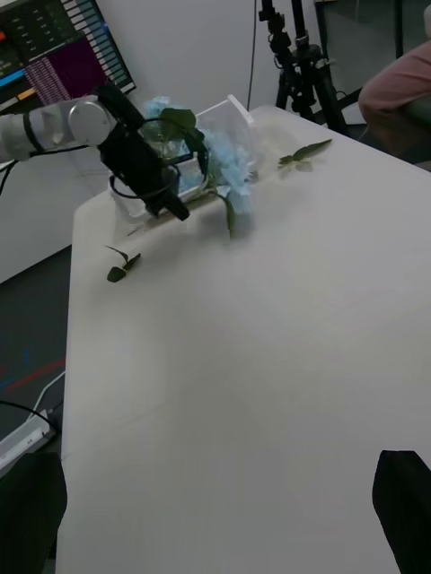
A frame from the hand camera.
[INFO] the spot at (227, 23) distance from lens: 7.0 feet.
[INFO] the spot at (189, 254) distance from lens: 2.4 feet.
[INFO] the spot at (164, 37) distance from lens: 6.8 feet.
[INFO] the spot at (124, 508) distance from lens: 1.3 feet.
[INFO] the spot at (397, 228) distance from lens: 1.8 feet.
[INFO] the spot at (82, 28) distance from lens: 6.1 feet.
